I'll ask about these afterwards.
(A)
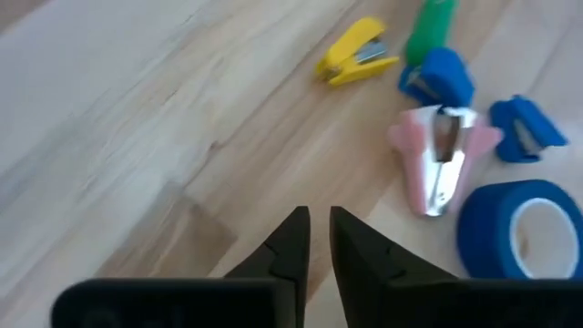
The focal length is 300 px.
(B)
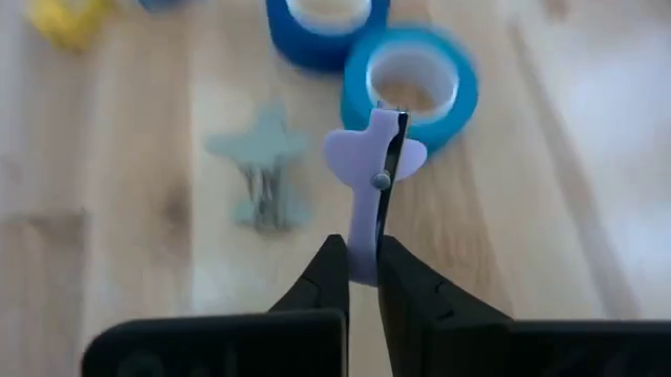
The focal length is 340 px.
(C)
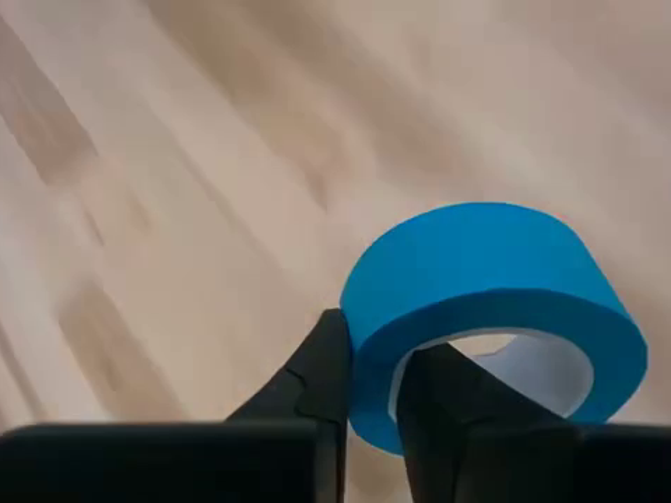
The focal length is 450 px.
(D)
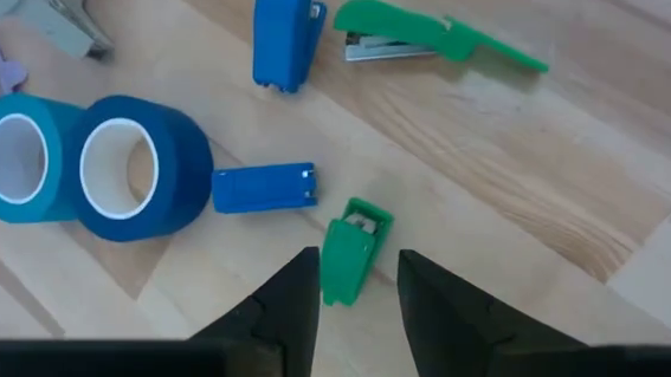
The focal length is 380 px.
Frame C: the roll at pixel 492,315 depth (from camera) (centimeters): 8.0
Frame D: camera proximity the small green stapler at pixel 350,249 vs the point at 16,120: small green stapler at pixel 350,249
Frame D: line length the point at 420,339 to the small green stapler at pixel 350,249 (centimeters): 4.8
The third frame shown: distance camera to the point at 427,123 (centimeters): 27.1
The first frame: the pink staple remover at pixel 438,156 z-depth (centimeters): 14.9
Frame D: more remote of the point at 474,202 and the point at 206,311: point at 206,311
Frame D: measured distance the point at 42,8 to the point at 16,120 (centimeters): 5.4
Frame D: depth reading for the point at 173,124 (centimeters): 16.0
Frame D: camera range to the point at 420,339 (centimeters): 8.7
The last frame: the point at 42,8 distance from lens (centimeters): 16.8
